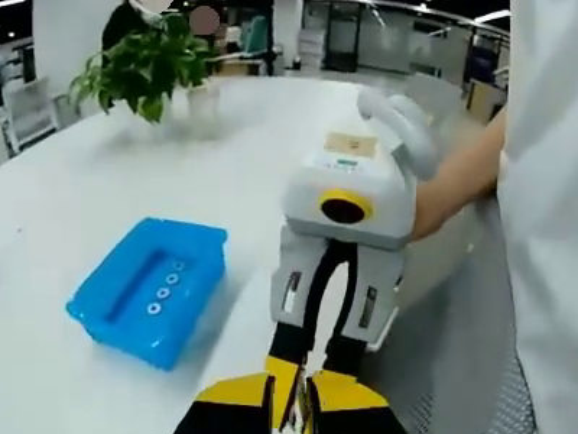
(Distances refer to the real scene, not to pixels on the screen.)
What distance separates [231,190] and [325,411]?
477mm

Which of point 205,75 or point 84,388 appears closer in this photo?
point 84,388

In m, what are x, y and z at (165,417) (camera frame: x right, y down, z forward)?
(-0.108, 0.171, 0.205)

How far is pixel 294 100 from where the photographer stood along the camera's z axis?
1143 mm

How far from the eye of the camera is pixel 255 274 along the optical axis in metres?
0.36

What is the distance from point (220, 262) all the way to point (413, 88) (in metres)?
1.33

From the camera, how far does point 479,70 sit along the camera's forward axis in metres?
4.36

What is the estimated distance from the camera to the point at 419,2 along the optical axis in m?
4.26

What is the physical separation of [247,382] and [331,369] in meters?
0.08

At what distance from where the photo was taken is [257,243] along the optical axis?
408 mm

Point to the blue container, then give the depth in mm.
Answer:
(148,290), 323 mm

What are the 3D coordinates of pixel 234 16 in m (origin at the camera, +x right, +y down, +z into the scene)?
(-0.920, -3.375, 4.262)

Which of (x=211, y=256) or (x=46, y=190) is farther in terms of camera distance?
(x=46, y=190)

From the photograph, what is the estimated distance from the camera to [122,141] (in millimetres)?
760

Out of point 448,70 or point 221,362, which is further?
point 448,70

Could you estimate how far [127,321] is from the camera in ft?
0.93

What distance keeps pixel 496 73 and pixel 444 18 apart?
1411 millimetres

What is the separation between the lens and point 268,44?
1.72 meters
